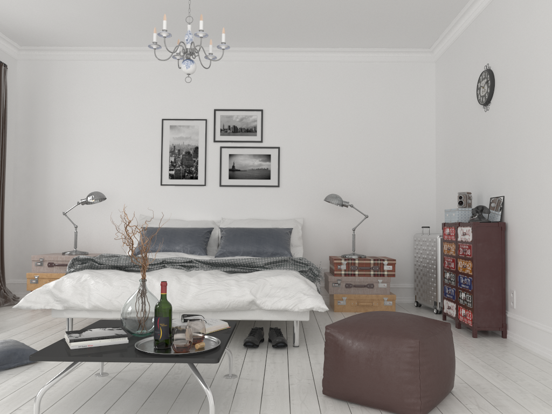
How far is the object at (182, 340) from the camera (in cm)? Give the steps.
Opposite edges: (182, 325), (182, 352)
Real size ≈ 12.2 cm
Size in the image = 352 - 325 = 27 px
Focal length ≈ 480 px
Distance from the camera = focal length · real size / size in the image = 480 · 12.2 / 27 = 216.9 cm
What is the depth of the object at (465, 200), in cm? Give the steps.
Opposite edges: (464, 191), (464, 207)
Real size ≈ 14.9 cm
Size in the image = 207 - 191 = 16 px
Distance from the camera = focal length · real size / size in the image = 480 · 14.9 / 16 = 447.0 cm
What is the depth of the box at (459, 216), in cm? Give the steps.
Opposite edges: (444, 215), (471, 215)
Real size ≈ 25.4 cm
Size in the image = 471 - 444 = 27 px
Distance from the camera = focal length · real size / size in the image = 480 · 25.4 / 27 = 451.6 cm
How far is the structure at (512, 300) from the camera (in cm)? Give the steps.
Opposite edges: (512, 289), (512, 308)
Real size ≈ 15.0 cm
Size in the image = 308 - 289 = 19 px
Distance from the camera = focal length · real size / size in the image = 480 · 15.0 / 19 = 378.9 cm
